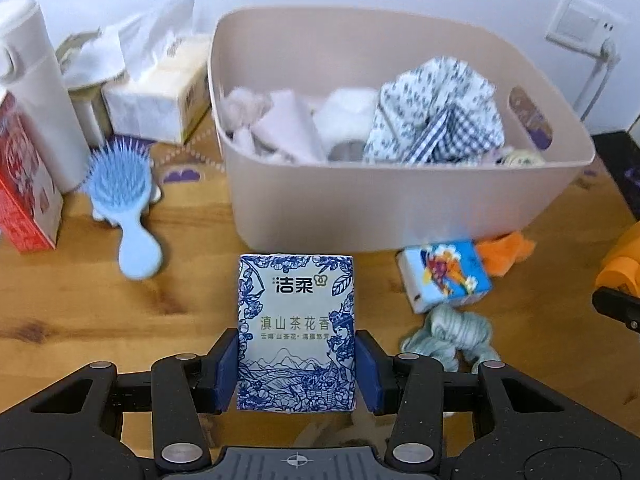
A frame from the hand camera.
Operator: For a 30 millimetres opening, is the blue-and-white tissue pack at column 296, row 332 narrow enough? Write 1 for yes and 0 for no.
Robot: 0
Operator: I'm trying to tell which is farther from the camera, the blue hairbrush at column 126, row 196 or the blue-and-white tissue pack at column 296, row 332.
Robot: the blue hairbrush
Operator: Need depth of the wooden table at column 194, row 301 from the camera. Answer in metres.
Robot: 0.281 metres
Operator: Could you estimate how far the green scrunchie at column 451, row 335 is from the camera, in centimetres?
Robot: 26.1 centimetres
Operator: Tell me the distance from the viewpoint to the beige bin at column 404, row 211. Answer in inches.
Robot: 9.8 inches
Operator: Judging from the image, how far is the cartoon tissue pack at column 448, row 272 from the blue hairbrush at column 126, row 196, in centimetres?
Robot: 26.3 centimetres
